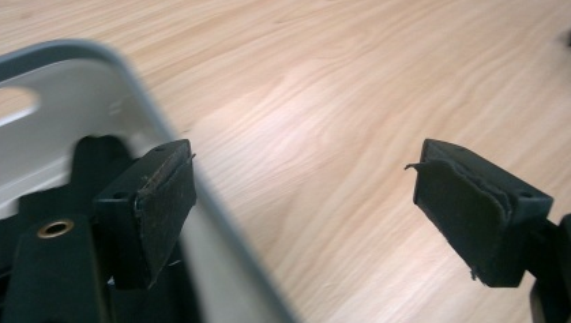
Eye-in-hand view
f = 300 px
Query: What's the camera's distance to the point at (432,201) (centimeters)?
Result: 9.6
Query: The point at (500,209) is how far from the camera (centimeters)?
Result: 6.8
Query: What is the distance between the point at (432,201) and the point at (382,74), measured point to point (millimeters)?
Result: 239
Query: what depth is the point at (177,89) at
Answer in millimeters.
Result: 269
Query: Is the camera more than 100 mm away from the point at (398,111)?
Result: yes
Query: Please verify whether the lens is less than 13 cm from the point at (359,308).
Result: no
